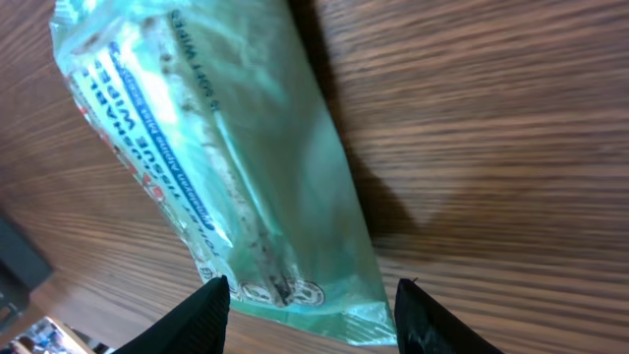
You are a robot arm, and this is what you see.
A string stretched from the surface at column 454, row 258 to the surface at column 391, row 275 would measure 1 in.
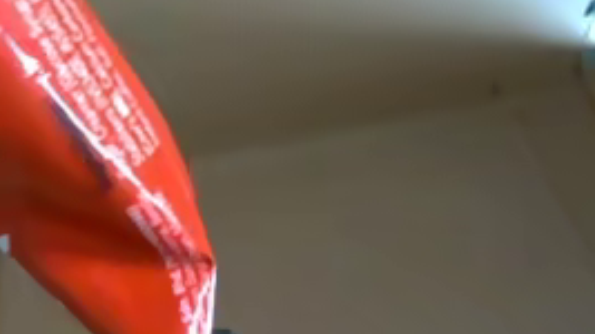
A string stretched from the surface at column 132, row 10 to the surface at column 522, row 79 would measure 20 in.
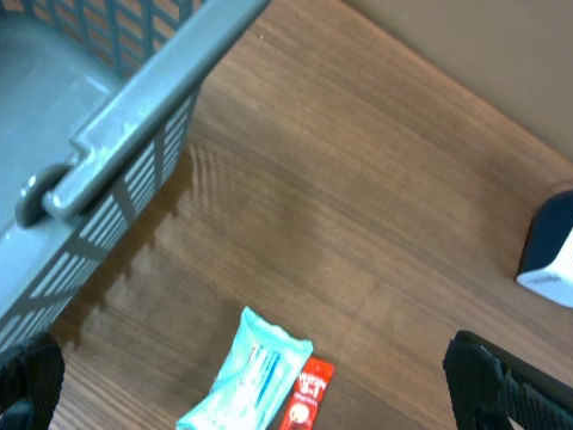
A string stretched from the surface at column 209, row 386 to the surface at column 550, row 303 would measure 16 in.
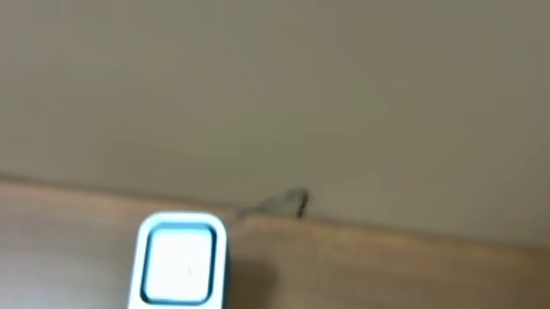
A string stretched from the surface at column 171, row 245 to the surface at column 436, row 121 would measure 11 in.
